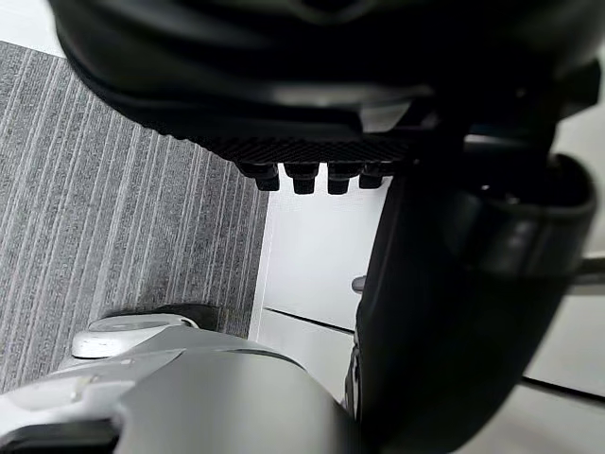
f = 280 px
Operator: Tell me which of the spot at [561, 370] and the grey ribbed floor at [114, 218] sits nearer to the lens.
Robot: the spot at [561, 370]
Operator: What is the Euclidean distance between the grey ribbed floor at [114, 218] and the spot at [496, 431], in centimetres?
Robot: 61.4 centimetres
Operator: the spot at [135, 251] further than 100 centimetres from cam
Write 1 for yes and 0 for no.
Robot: 0
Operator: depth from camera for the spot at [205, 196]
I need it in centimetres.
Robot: 58.4 centimetres
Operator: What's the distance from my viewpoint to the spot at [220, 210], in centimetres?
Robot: 59.0 centimetres
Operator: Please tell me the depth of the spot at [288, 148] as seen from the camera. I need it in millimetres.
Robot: 67 millimetres
